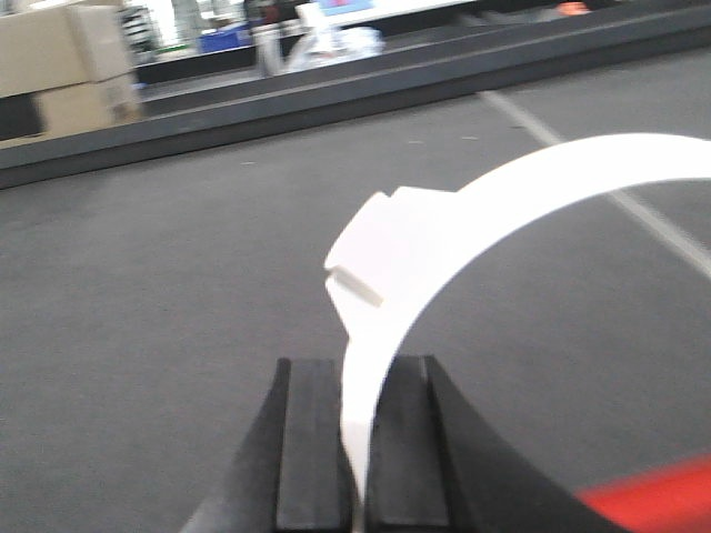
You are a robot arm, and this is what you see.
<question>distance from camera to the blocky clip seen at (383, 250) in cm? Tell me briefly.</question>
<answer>Depth: 11.2cm.</answer>
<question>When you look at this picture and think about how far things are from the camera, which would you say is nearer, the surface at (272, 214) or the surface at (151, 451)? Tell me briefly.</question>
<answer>I'd say the surface at (151, 451).</answer>
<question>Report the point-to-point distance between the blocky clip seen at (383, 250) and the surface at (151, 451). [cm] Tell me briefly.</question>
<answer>Best guess: 45.1cm.</answer>
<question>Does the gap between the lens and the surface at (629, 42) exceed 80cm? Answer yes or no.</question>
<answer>yes</answer>
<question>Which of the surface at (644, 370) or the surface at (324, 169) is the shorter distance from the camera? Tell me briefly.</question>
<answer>The surface at (644, 370) is the nearer one.</answer>
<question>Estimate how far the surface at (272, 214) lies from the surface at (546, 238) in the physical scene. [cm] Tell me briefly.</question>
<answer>My estimate is 38.6cm.</answer>
